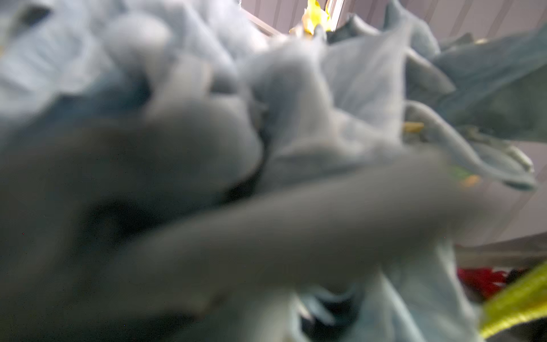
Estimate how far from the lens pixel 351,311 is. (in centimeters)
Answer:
That's 6.1 cm.
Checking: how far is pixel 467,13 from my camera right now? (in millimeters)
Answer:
Maybe 380 mm.
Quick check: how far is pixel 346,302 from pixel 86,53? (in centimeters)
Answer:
Looks like 10.0 cm.
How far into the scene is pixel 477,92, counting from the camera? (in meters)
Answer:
0.061 m.
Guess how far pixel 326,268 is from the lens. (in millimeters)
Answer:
I'd estimate 45 mm.
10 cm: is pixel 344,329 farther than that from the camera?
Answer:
No
